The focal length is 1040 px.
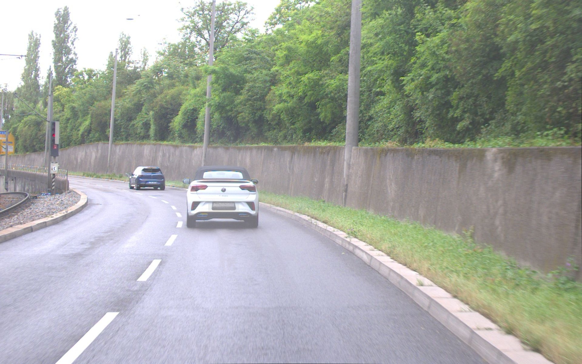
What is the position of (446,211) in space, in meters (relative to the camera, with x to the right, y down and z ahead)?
(2.79, 0.58, 18.33)

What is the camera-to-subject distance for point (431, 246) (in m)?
15.5

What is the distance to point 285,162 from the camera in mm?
45916

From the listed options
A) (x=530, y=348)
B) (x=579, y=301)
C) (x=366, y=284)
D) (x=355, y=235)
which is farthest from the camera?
(x=355, y=235)

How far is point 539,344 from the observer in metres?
7.60

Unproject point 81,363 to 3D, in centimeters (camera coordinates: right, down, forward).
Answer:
(-160, 141, 798)

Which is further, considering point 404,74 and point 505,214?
point 404,74

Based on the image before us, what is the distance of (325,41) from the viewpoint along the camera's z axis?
4109 cm

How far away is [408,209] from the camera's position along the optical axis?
22098 millimetres

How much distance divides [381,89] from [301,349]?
83.5ft

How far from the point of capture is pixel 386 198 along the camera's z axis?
24.9m

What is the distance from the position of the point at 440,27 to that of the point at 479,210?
9927 millimetres

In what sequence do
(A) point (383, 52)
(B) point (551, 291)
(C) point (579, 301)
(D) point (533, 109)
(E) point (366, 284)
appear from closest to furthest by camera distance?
1. (C) point (579, 301)
2. (B) point (551, 291)
3. (E) point (366, 284)
4. (D) point (533, 109)
5. (A) point (383, 52)

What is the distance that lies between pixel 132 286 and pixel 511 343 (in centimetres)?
612

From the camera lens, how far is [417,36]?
2783 centimetres

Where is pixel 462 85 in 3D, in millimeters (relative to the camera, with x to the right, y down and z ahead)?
(3952, -2097, 23651)

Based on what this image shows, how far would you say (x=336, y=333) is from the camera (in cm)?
933

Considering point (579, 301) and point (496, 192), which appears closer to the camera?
point (579, 301)

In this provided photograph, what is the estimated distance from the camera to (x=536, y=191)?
506 inches

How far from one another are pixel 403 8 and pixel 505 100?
285 inches

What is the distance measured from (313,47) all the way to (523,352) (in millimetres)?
34996

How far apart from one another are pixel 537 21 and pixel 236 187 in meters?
9.81

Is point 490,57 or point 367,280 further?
point 490,57
